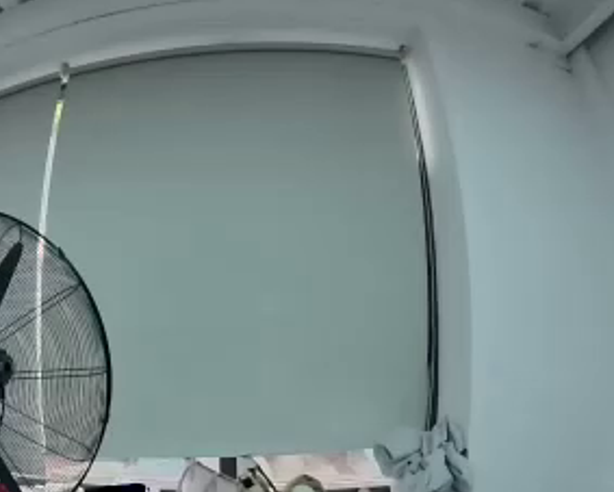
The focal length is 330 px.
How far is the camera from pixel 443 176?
1.458 meters

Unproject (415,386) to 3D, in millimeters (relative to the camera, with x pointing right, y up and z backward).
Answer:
(498, -592, -1337)

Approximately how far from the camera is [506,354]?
3.787 ft

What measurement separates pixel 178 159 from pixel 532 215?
1.534 meters

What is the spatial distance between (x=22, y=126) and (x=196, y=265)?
127.2cm

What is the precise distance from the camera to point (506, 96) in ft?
5.083

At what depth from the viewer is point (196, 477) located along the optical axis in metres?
0.961

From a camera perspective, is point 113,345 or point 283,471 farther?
point 283,471

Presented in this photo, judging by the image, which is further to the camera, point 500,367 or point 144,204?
point 144,204

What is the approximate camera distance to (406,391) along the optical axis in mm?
1324

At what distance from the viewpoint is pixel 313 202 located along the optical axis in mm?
1468

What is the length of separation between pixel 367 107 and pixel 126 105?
3.768 feet

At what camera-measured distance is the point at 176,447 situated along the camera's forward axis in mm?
1064

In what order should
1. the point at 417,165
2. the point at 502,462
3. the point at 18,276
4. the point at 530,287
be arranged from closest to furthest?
the point at 18,276, the point at 502,462, the point at 530,287, the point at 417,165

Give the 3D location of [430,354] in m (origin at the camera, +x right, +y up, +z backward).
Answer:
(0.562, -0.452, -1.380)

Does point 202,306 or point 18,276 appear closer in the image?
point 18,276

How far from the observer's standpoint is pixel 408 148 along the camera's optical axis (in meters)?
1.637

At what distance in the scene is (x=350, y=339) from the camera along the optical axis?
133.4cm

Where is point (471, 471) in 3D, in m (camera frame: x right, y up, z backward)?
(0.597, -0.711, -0.892)

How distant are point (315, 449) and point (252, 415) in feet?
1.024

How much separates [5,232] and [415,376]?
4.977ft

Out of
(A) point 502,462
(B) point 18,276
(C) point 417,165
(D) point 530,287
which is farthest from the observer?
(C) point 417,165

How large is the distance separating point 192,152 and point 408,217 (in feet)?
3.292
